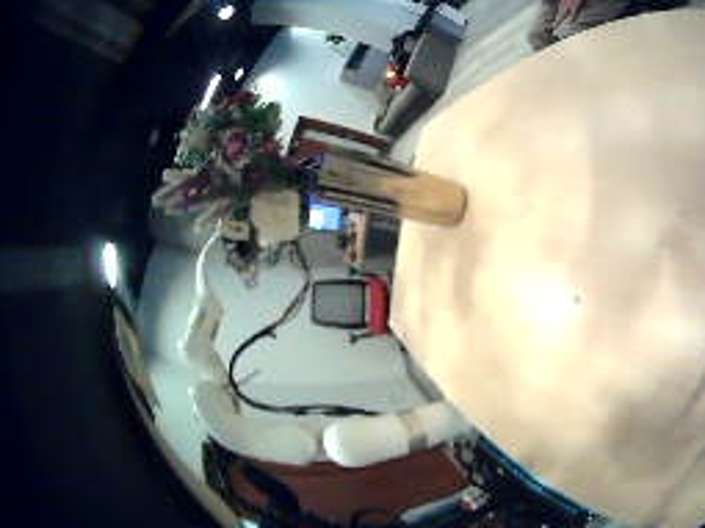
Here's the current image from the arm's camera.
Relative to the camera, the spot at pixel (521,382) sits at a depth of 207mm.
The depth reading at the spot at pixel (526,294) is 210mm.
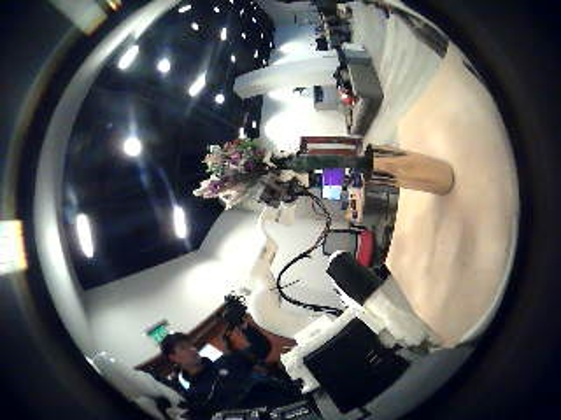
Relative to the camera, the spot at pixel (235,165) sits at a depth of 351mm.
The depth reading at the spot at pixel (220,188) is 358mm.
